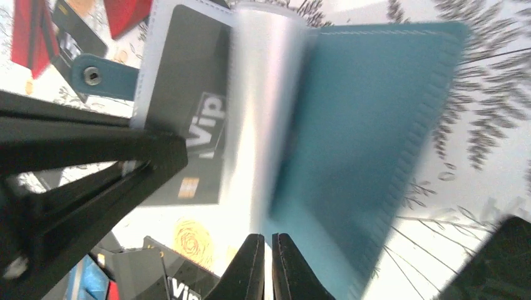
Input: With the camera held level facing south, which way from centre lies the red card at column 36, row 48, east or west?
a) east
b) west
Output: a
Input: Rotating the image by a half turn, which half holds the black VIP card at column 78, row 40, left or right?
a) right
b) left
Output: a
